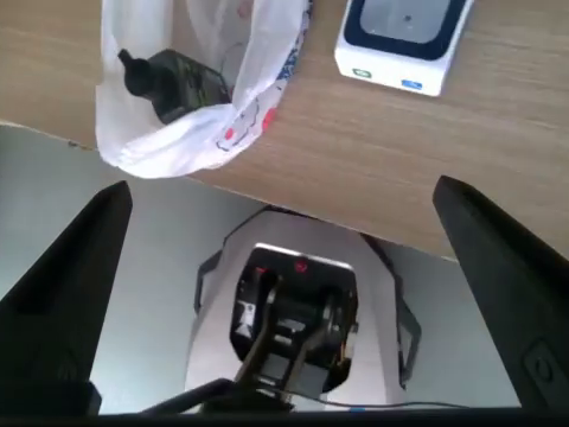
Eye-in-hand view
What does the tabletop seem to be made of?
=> The tabletop seems to be made of wood or a wood-look laminate.
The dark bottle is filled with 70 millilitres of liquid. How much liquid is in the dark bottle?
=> The dark bottle holds 70 millilitres of liquid.
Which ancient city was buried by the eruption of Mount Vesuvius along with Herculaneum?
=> Pompeii
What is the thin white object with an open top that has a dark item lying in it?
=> A plastic bag
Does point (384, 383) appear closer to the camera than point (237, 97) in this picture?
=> no
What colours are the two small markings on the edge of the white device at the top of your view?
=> Green and blue
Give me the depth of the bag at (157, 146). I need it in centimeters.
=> approx. 34.3 centimetres
